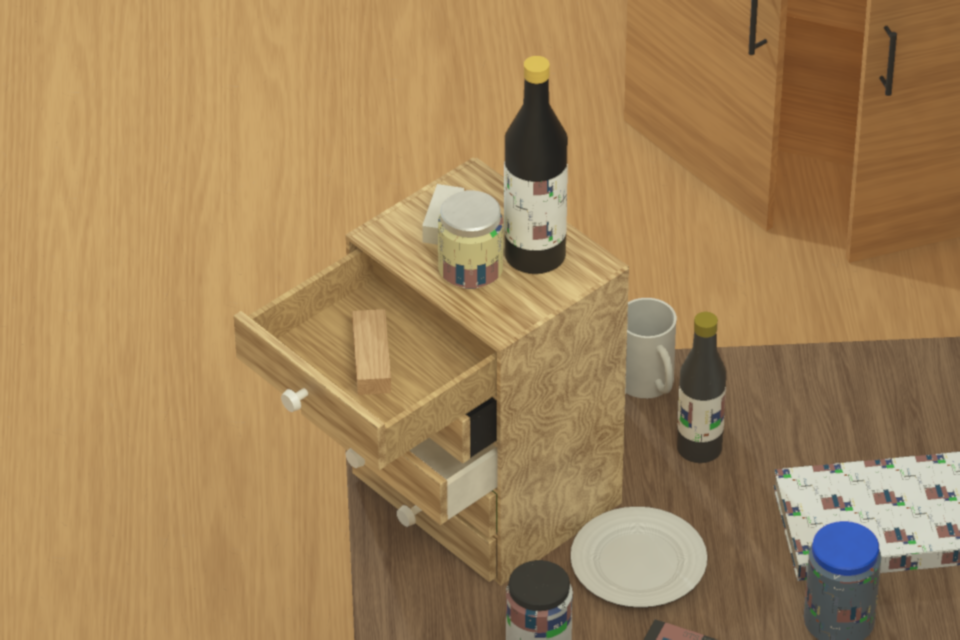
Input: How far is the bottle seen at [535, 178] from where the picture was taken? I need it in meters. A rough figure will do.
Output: Roughly 4.5 m
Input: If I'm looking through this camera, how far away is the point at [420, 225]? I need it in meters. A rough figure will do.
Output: Roughly 4.7 m
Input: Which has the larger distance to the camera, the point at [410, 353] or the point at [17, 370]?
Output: The point at [17, 370]
